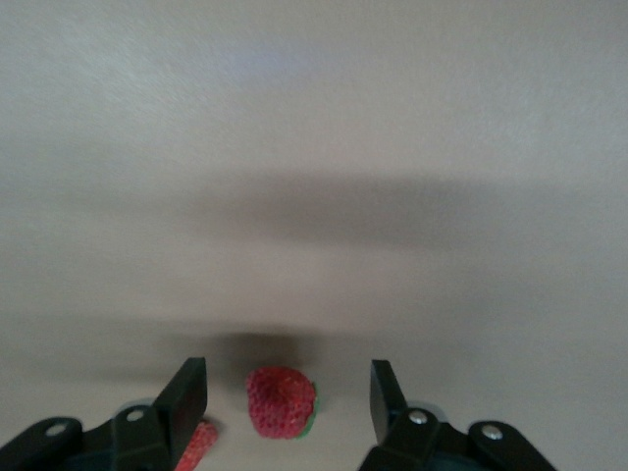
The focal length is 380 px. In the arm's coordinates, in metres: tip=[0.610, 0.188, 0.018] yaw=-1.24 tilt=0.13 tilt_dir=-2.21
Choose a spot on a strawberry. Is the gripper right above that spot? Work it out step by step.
Strawberry: at (282, 400)
Going straight down, the gripper lands at: (290, 348)
Gap right in the picture: about -0.005 m
Gap up in the picture: about -0.013 m
Picture right, in the arm's axes = (cos(yaw), sin(yaw)) = (cos(-1.24), sin(-1.24)) = (0.325, -0.946)
Picture up, in the arm's axes = (-sin(yaw), cos(yaw)) = (0.946, 0.325)
Move = gap right * picture right + gap up * picture up = -0.005 * (0.325, -0.946) + (-0.013) * (0.946, 0.325) = (-0.014, 0.001) m
Goal = tip + move = (0.610, 0.188) + (-0.014, 0.001) = (0.596, 0.189) m
Length of the move = sqrt((-0.014)^2 + 0.001^2) = 0.014 m
Lined up (within 0.02 m)? 0.014 < 0.02, so yes
